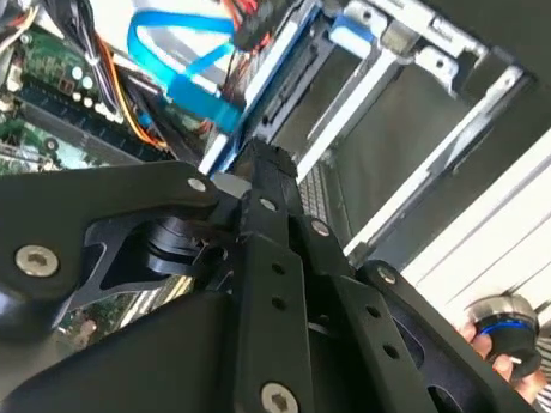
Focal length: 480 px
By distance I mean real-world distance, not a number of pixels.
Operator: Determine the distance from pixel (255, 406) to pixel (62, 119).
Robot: My estimate is 314 millimetres.
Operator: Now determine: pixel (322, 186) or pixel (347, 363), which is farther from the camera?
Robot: Pixel (322, 186) is deeper.
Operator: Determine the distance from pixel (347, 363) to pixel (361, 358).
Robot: They're about 5 millimetres apart.
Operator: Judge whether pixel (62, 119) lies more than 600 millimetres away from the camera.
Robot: no
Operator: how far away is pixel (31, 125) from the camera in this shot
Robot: The camera is 359 millimetres from pixel (31, 125).
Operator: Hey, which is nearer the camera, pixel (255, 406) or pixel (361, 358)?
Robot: Going with pixel (255, 406).
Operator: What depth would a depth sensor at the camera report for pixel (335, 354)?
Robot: I'd estimate 94 millimetres.
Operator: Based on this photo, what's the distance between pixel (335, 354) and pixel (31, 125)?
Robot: Roughly 348 millimetres in a straight line.
